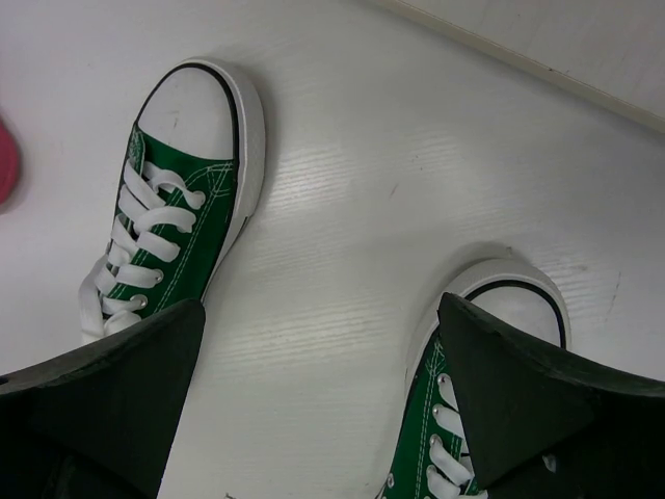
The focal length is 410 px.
If I put my fingers on the left side of the green sneaker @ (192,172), from the camera's view, are they between the green sneaker and the flip-flop?
=> Yes.
If the flip-flop started tipping sideways toward the green sneaker, which side of the flip-flop, left or right as the camera sees it, would need a brace?
=> Right.
